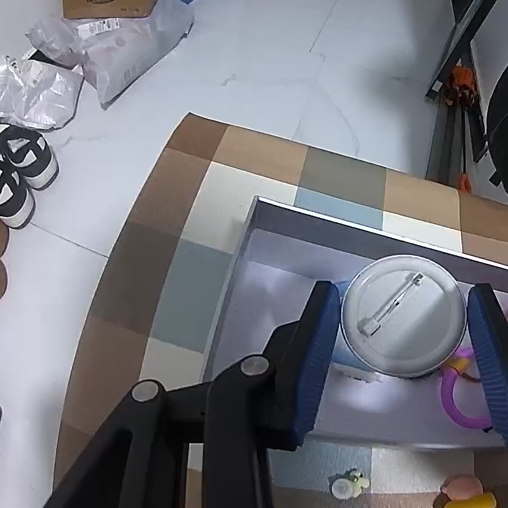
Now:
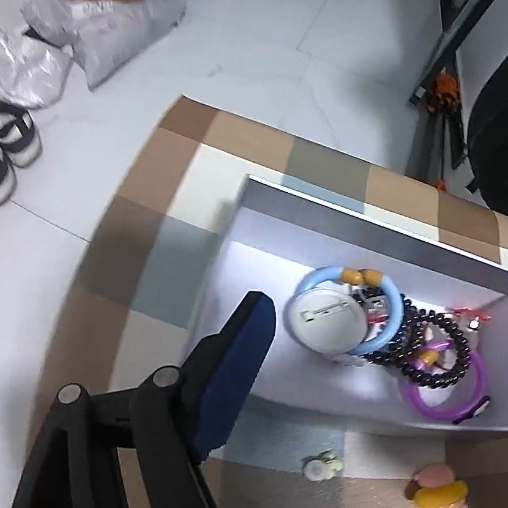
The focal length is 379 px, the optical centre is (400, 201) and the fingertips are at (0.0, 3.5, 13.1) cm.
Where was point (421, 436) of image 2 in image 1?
[448, 448]
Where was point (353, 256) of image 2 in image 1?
[372, 270]
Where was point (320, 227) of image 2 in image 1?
[336, 243]
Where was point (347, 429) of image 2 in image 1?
[373, 446]
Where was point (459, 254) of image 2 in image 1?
[481, 263]
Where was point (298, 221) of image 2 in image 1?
[313, 239]
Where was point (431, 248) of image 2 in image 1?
[452, 258]
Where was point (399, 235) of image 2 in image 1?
[419, 247]
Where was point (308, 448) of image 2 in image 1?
[335, 466]
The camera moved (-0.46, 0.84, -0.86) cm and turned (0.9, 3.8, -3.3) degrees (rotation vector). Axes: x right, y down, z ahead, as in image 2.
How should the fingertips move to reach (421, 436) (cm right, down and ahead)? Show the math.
Same point in image 1: (448, 448)
Lens distortion: too large to triangulate
Estimated depth: about 17.1 cm
Right of the camera: about 1.1 cm
Down from the camera: about 12.3 cm
From the fingertips = (right, down, depth) - fingertips = (1.1, 12.3, 17.1) - (0.0, 3.5, 13.1) = (1.1, 8.8, 4.0) cm
Would the fingertips close on that exact spot? no
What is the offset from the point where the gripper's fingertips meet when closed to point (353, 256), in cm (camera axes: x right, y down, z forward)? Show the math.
Same point in image 1: (372, 270)
Lens distortion: small
Without the rotation = (372, 270) rotated by (-0.9, -3.8, 3.3) degrees = (342, 274)
Disparity in y = 274 - 256 = 18 px
Pixels from centre = 274 - 201 = 73 px
Depth = (focal length * move down - pixels from centre * move ahead) / disparity = (379 * 0.84 - 73 * (-0.86)) / 18 = (318.36 - (-62.78)) / 18 = 381.14 / 18 = 21.2 cm
Right of the camera = (x - centre x) * depth / focal length = (353 - 400) * 21.2 / 379 = -2.6 cm
Down from the camera = (y - centre y) * depth / focal length = (256 - 201) * 21.2 / 379 = 3.1 cm
From the fingertips = (right, down, depth) - fingertips = (-2.6, 3.1, 21.2) - (0.0, 3.5, 13.1) = (-2.6, -0.4, 8.1) cm
Would the fingertips close on that exact spot? no
